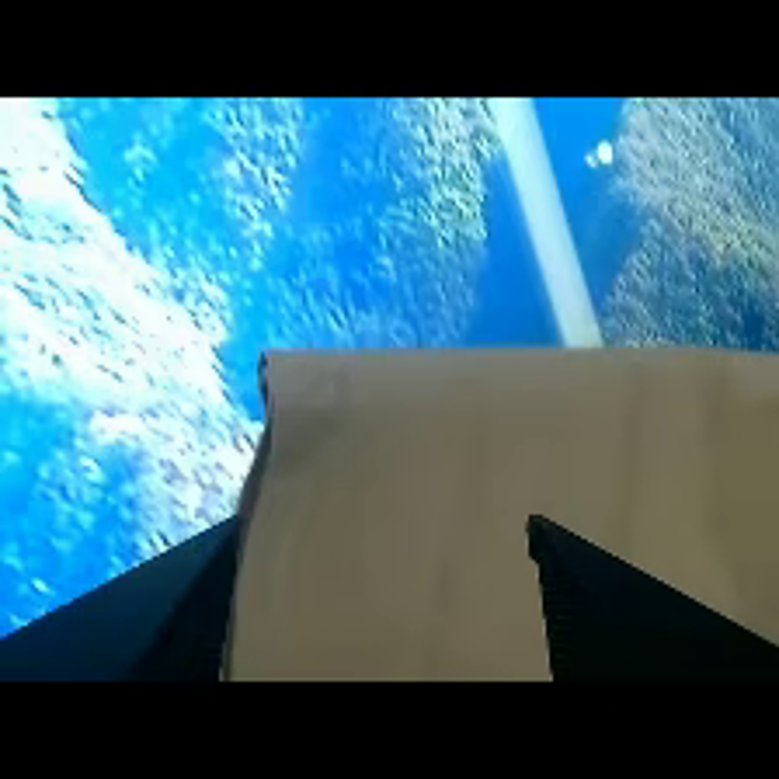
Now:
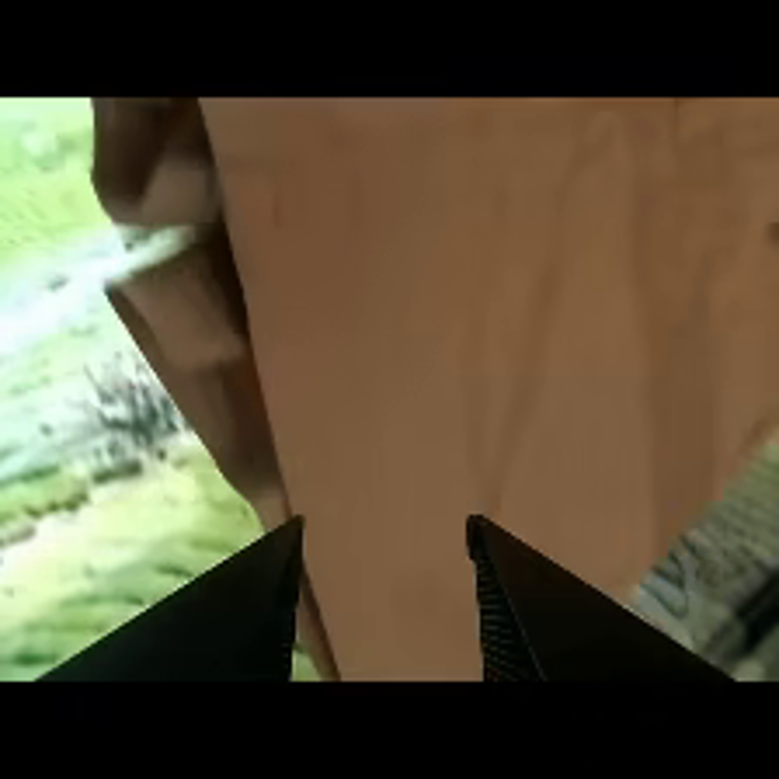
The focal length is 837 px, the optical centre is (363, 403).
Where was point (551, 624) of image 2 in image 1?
on the gripper
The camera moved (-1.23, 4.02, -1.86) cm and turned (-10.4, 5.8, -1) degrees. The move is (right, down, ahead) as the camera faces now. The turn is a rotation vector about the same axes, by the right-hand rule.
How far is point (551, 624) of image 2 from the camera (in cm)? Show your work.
Match in image 1: it moves with the camera, so can't triangulate
Depth ~ 12.4 cm
